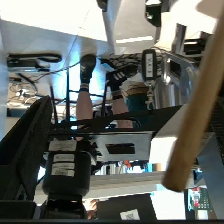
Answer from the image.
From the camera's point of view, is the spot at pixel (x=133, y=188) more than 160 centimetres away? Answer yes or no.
No
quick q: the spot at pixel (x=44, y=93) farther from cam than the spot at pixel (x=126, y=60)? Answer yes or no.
Yes
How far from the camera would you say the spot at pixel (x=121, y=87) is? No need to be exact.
I'd estimate 168 centimetres.
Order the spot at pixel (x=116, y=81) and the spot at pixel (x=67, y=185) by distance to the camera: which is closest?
Should be the spot at pixel (x=67, y=185).
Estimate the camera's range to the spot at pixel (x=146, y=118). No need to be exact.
34 centimetres.
